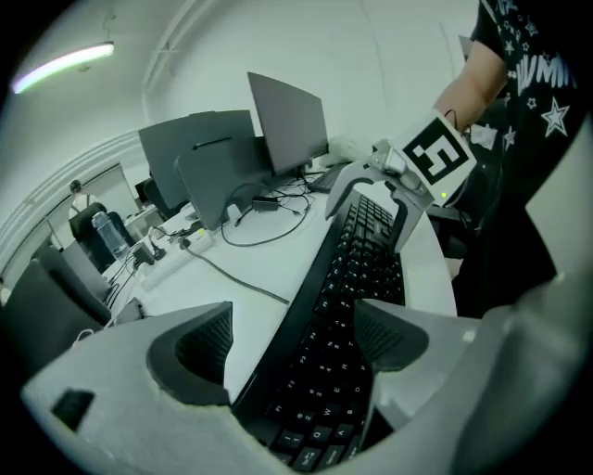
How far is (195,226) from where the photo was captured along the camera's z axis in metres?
0.43

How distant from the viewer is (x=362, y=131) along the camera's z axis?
83.7 centimetres

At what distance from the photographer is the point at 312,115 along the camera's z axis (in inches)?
24.00

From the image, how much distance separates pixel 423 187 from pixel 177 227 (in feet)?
2.68

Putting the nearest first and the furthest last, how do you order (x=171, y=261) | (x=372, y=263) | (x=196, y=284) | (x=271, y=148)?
(x=372, y=263), (x=196, y=284), (x=171, y=261), (x=271, y=148)

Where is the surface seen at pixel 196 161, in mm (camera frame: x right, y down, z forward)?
(-277, -203, 312)

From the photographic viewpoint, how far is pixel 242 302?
0.21m

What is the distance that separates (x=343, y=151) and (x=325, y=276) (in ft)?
2.91

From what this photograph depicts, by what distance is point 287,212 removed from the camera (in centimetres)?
44.7

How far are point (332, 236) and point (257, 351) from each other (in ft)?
0.61

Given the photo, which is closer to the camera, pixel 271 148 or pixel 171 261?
pixel 171 261

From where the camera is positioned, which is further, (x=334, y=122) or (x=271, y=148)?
(x=334, y=122)

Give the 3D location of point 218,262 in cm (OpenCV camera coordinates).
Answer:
(-18.8, 6.4, 30.5)

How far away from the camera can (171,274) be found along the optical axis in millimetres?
293

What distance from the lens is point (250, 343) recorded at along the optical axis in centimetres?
15.6

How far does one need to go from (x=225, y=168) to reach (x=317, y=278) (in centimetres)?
43.7

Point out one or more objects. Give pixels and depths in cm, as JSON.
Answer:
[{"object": "keyboard", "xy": [352, 278], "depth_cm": 15.0}]

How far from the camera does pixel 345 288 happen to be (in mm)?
139
